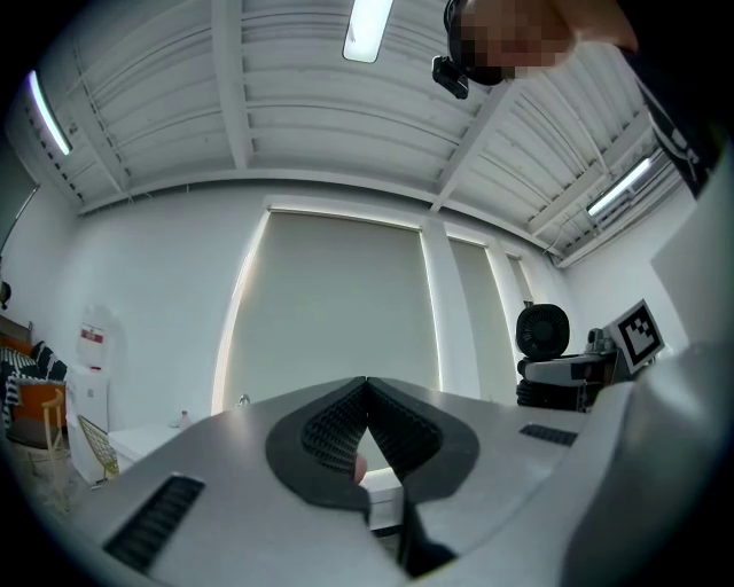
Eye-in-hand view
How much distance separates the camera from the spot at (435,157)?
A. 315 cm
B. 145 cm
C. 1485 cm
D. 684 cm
B
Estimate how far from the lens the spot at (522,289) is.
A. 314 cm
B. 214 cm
B
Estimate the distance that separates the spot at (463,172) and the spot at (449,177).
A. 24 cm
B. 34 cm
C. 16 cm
C
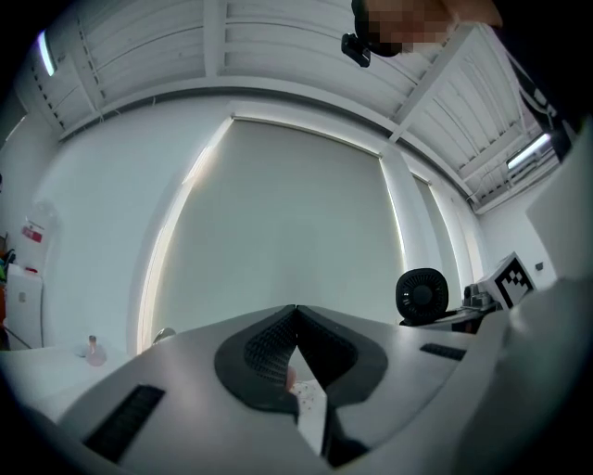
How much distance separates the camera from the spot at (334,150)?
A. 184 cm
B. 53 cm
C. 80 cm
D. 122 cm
D
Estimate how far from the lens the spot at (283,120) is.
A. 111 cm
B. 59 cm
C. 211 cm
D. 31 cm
A
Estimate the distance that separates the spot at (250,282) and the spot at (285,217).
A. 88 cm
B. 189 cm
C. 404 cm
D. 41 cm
D
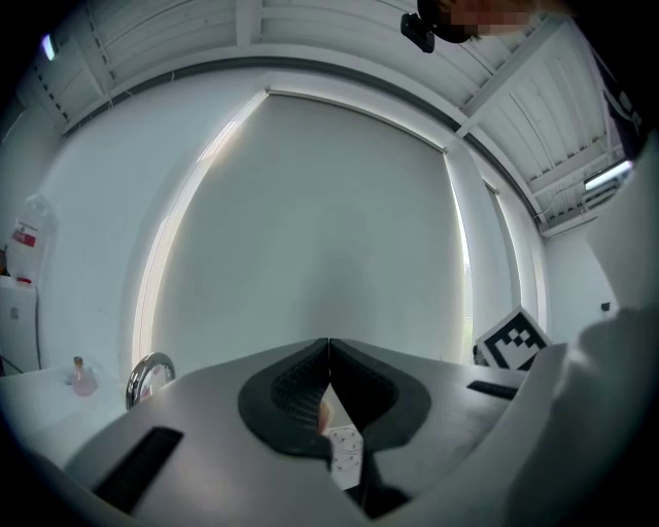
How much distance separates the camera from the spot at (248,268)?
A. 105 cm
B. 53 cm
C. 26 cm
B
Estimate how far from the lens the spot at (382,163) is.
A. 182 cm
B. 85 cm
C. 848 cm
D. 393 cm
B
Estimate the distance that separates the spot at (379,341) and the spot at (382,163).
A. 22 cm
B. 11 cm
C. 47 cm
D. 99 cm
D
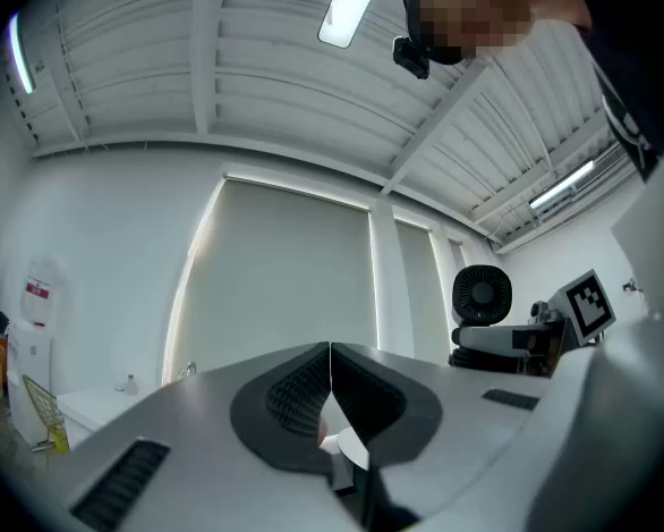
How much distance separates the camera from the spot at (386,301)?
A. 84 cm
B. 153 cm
B
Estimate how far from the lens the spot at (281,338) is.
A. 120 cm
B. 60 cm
A
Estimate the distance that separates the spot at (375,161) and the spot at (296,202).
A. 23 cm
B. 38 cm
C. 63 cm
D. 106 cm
D
